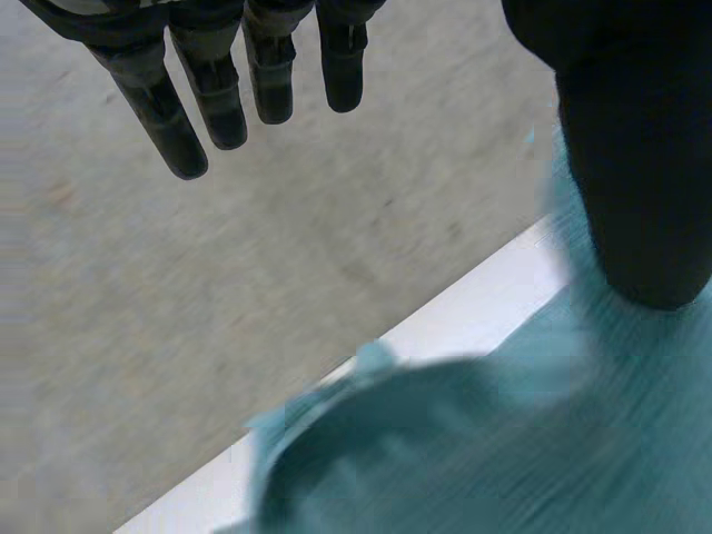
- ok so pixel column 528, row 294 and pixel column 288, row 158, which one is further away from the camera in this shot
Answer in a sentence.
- In this photo, of pixel column 528, row 294 and pixel column 288, row 158, the more distant one is pixel column 288, row 158.
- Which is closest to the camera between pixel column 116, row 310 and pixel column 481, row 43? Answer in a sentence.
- Of pixel column 116, row 310 and pixel column 481, row 43, the one in front from the camera's view is pixel column 116, row 310.
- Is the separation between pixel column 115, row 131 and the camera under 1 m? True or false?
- true
